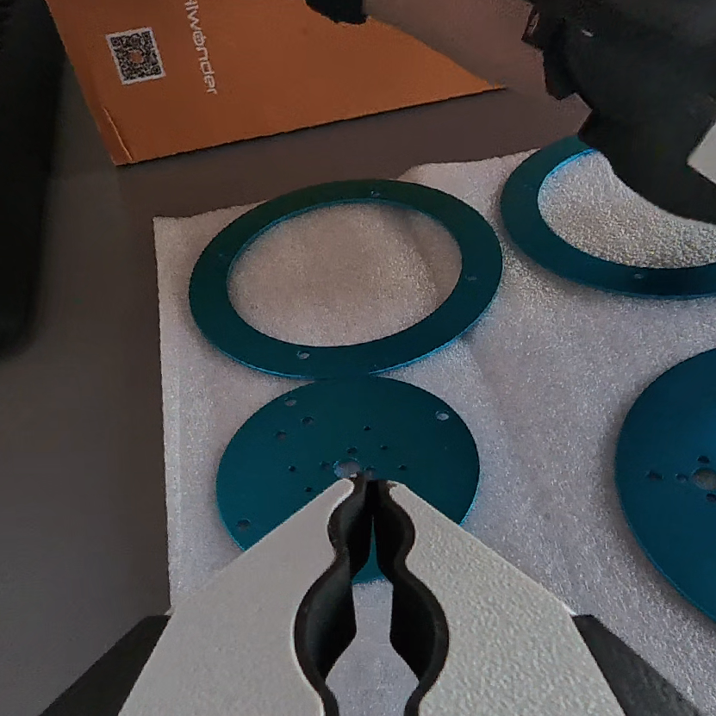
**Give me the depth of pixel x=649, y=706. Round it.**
around 7 centimeters

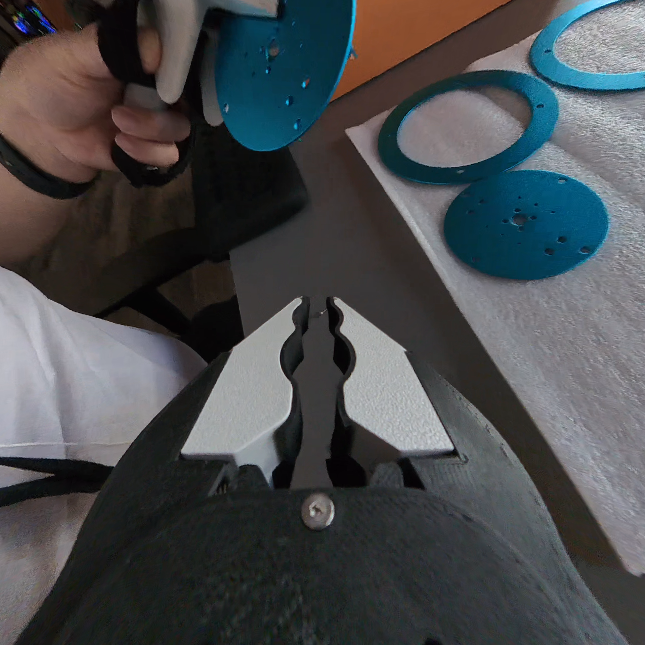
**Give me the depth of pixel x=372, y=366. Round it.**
around 9 centimeters

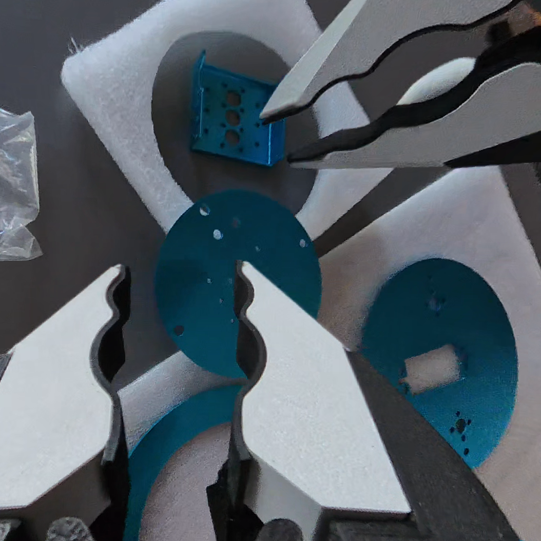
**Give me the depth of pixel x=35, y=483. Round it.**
around 6 centimeters

